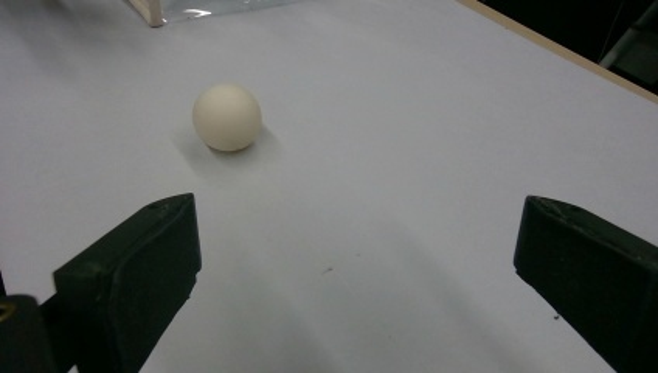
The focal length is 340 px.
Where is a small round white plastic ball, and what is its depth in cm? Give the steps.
Position in the image: (227, 118)
Endpoints: (193, 117), (261, 117)
Span in pixels = 261 - 193 = 68 px
Actual span: about 3.8 cm
Distance = focal length * actual span / span in pixels = 340 * 3.8 / 68 = 19.0 cm
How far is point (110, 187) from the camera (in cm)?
18.0
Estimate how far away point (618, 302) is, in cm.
6.6
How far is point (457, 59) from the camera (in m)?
0.333
